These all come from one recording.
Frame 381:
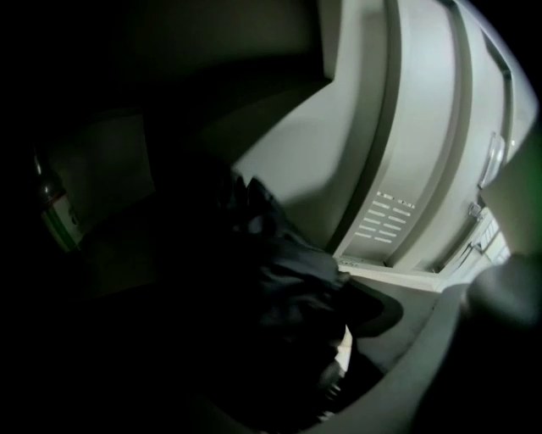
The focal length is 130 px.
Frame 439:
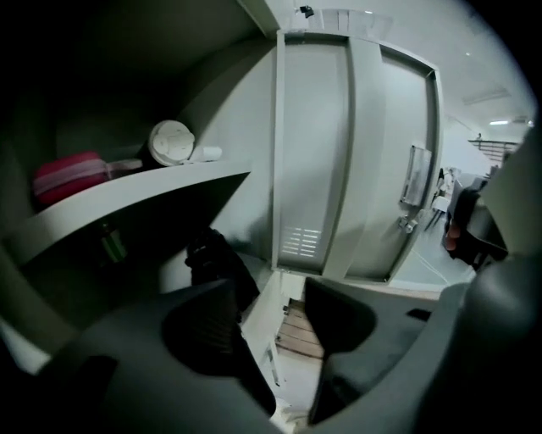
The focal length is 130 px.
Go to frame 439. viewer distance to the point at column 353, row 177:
15 cm
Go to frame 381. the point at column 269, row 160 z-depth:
14 cm
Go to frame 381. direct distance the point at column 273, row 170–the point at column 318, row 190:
6 cm
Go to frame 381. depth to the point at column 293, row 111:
10 cm
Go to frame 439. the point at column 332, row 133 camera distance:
14 cm
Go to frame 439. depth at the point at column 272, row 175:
20 cm
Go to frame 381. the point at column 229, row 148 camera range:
15 cm
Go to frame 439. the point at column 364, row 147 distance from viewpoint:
13 cm
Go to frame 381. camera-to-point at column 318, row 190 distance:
14 cm
